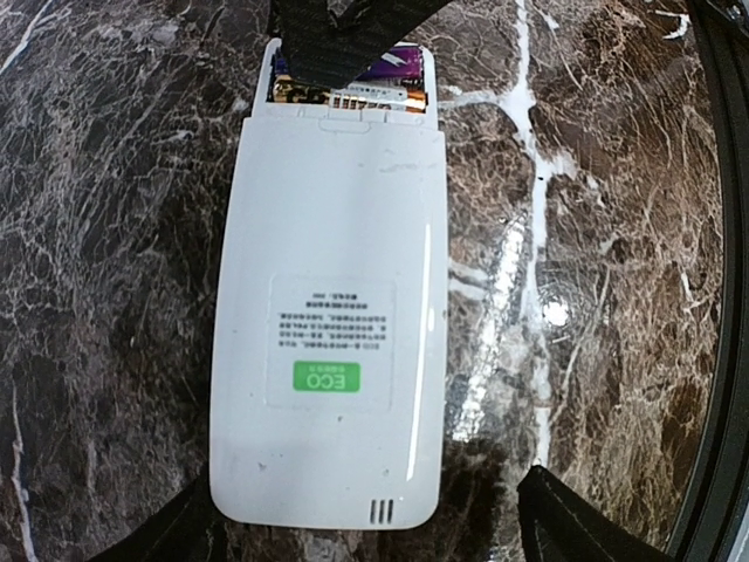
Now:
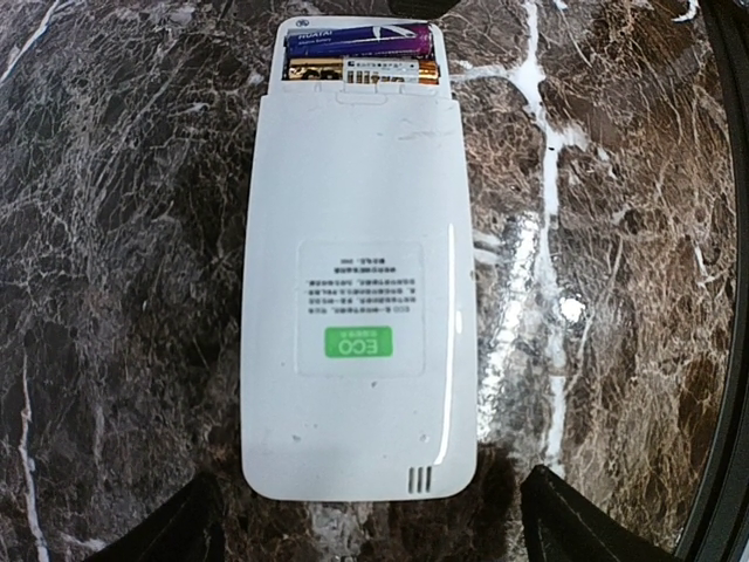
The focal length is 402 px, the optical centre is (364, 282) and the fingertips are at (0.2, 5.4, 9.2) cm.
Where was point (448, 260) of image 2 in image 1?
[421, 299]
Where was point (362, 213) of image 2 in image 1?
[336, 248]
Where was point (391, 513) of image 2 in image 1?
[380, 542]
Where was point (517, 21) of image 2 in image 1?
[508, 43]
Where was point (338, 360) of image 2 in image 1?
[306, 393]
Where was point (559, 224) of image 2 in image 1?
[547, 256]
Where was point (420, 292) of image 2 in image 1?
[391, 329]
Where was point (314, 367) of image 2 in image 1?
[282, 399]
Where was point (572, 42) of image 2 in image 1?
[564, 64]
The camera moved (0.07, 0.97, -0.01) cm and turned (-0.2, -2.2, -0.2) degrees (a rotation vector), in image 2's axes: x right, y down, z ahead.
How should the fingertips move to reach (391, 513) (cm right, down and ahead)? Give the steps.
In image 1: (380, 542)
Lens distortion: too large to triangulate
Estimated depth ~ 9.7 cm
Right of the camera ~ 0.7 cm
Down from the camera ~ 6.3 cm
Offset = (right, down, depth) - fingertips = (0.7, 6.3, 9.7) - (0.2, 5.4, 9.2) = (0.5, 0.9, 0.5) cm
Between the fingers? maybe
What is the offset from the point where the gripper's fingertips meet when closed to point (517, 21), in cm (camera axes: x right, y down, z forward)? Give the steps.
In image 1: (508, 43)
Lens distortion: too large to triangulate
Estimated depth ~ 12.8 cm
Right of the camera ~ 6.1 cm
Down from the camera ~ -10.3 cm
Offset = (right, down, depth) - fingertips = (6.1, -10.3, 12.8) - (0.2, 5.4, 9.2) = (5.9, -15.7, 3.6) cm
Between the fingers? no
